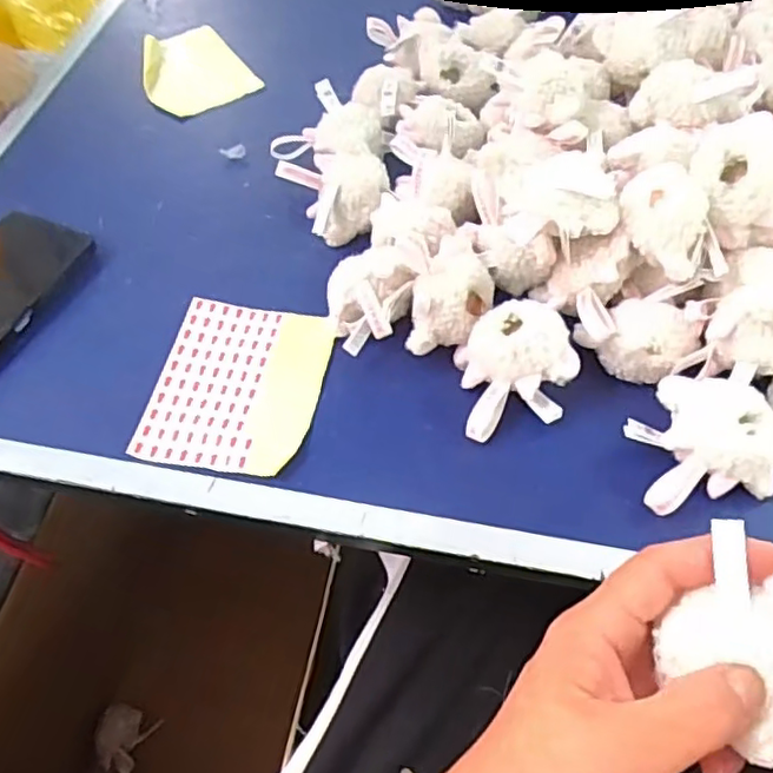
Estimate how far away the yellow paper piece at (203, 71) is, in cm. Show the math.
Edge pixels: (142, 83), (264, 83)
Actual span ≈ 11.0 cm
Span in pixels = 264 − 142 = 122 px
Focal length ≈ 700 px
Depth = focal length × actual span ÷ span in pixels = 700 × 11.0 ÷ 122 = 63.1 cm
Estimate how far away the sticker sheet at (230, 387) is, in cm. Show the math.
Edge pixels: (158, 377), (317, 402)
Actual span ≈ 10.0 cm
Span in pixels = √((317 − 158)² + (402 − 377)²) = 161 px
Depth = focal length × actual span ÷ span in pixels = 700 × 10.0 ÷ 161 = 43.5 cm
